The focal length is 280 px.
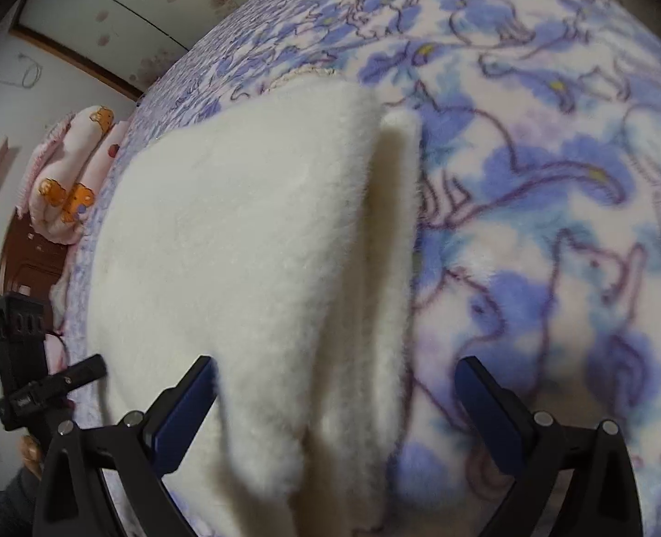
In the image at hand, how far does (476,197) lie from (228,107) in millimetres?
292

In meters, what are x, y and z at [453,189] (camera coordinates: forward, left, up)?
(0.123, -0.059, 0.038)

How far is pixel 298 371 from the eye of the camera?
0.291 feet

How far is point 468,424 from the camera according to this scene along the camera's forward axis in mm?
96

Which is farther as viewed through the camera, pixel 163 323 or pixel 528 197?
pixel 163 323

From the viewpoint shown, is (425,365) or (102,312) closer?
(425,365)

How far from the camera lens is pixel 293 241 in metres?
0.101

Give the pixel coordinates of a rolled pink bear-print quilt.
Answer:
(71, 176)

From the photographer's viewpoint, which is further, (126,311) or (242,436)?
(126,311)

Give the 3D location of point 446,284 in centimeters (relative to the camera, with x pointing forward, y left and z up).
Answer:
(11.7, -5.1, -0.7)

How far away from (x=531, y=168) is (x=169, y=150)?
0.850 feet

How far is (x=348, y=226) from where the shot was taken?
0.333 feet

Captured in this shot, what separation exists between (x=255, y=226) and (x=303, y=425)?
0.081 metres

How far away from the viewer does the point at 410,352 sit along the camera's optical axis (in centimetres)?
11.9

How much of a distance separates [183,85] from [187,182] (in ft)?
2.247

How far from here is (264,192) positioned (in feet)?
0.394

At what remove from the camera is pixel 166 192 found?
0.169m

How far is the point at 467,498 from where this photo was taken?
83 millimetres
